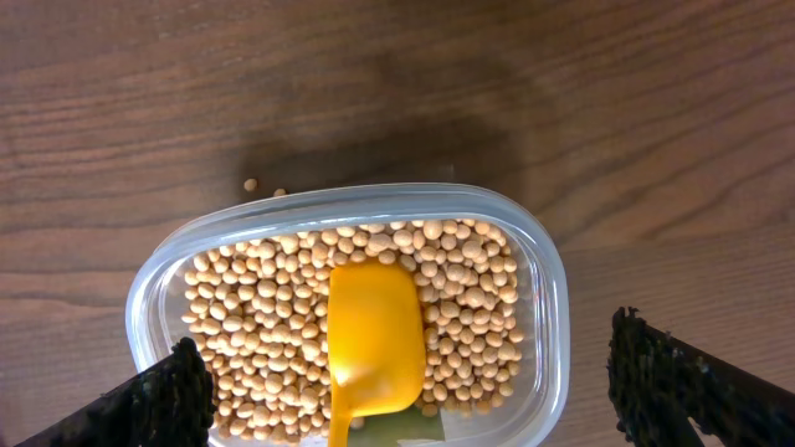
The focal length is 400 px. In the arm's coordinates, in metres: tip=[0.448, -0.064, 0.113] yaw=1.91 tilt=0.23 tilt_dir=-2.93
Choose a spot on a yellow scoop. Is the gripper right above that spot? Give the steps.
Yellow scoop: at (377, 345)
Spot straight below the gripper: (389, 279)
Error right in the picture ≈ -0.005 m
Error up in the picture ≈ -0.023 m
Picture right, in the arm's axes = (cos(yaw), sin(yaw)) = (cos(1.91), sin(1.91)) = (-0.333, 0.943)
Picture up, in the arm's axes = (-sin(yaw), cos(yaw)) = (-0.943, -0.333)
Move = error right × picture right + error up × picture up = -0.005 × (-0.333, 0.943) + (-0.023) × (-0.943, -0.333) = (0.023, 0.003) m
New position = tip + move = (0.448, -0.064) + (0.023, 0.003) = (0.471, -0.061) m
Distance to move = √(0.023² + 0.003²) = 0.023 m
Lined up (within 0.02 m)? 0.023 ≥ 0.02, so no
